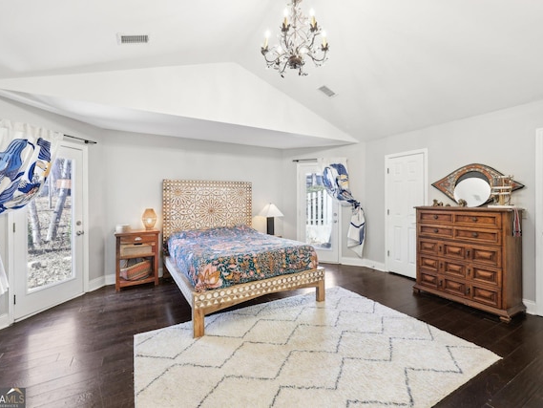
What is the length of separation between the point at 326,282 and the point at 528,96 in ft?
11.5

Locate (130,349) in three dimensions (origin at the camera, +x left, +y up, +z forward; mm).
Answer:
(1298, -1333, 2356)

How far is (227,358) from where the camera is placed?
2.19m

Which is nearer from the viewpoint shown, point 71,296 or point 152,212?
point 71,296

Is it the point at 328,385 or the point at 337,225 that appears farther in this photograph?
the point at 337,225

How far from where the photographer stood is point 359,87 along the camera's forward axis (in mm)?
3753

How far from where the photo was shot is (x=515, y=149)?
127 inches

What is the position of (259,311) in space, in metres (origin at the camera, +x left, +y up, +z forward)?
(0.15, -1.30, 3.14)

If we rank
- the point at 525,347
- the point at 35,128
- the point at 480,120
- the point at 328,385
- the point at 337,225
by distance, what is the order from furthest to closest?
the point at 337,225 > the point at 480,120 > the point at 35,128 > the point at 525,347 > the point at 328,385

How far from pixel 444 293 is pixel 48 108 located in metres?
5.60

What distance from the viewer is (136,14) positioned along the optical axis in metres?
2.30

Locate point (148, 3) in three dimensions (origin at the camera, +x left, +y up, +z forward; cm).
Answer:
(106, 172, 220)

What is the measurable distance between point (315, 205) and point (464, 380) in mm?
4036

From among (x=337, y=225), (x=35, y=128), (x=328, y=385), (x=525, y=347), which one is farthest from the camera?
(x=337, y=225)

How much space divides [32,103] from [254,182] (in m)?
3.62

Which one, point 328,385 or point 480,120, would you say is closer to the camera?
point 328,385

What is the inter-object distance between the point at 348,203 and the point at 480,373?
11.7 ft

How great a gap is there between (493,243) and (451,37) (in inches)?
90.6

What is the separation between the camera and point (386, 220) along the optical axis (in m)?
4.84

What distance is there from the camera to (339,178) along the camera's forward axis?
5246mm

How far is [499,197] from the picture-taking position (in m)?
3.24

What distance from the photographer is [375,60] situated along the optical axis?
10.6ft

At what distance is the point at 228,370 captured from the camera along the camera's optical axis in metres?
2.04
